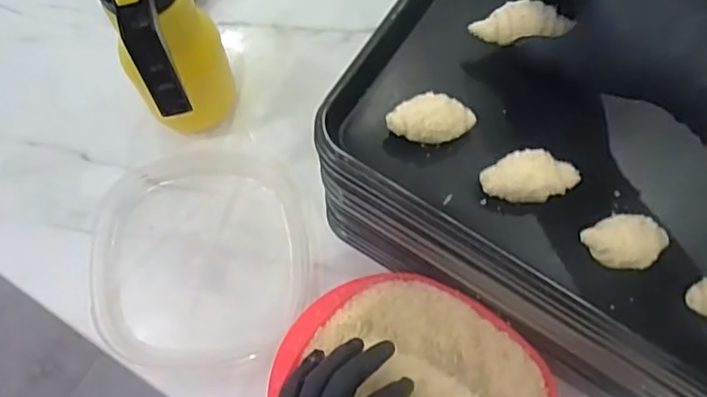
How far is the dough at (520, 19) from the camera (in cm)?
43.6
